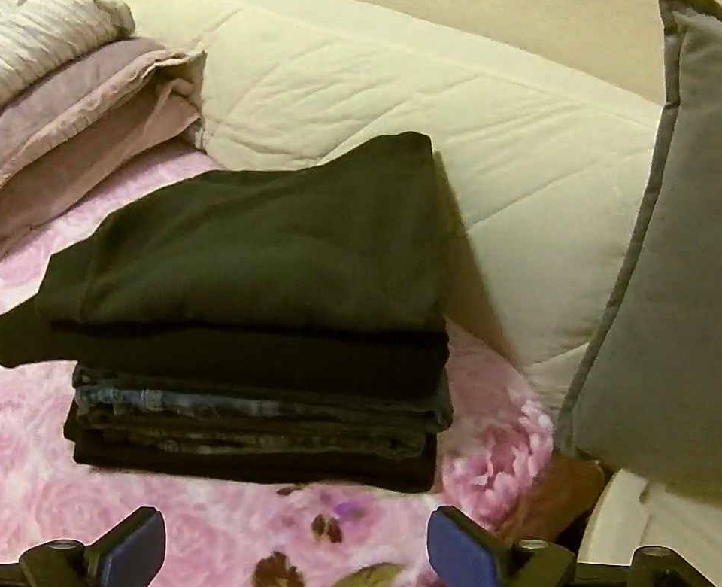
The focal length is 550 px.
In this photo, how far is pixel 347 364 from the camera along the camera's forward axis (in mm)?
418

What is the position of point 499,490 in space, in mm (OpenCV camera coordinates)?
(131, 174, 472)

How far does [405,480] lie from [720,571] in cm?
32.2

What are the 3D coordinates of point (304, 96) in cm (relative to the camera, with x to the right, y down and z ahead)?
(-6.9, -26.5, 70.6)

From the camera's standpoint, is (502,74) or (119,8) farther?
(119,8)

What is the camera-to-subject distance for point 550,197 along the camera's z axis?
0.49m

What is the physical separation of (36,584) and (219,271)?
1.175 feet

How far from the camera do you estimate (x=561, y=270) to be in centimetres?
49.2

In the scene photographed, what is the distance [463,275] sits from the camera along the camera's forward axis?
22.86 inches

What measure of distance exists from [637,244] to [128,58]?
2.644ft

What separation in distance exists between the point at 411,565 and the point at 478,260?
0.30m

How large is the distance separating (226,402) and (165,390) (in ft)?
0.17

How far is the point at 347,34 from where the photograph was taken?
66.9 centimetres

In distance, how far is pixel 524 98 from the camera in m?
0.51

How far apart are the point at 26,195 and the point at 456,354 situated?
2.374 feet

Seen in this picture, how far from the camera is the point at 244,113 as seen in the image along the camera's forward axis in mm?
801

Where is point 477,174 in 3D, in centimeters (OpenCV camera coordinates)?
(11.8, -12.1, 54.0)

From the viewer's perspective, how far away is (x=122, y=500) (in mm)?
460

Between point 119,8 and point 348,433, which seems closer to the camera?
point 348,433

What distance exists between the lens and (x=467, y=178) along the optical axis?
54.8 cm

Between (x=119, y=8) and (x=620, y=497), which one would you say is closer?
(x=620, y=497)
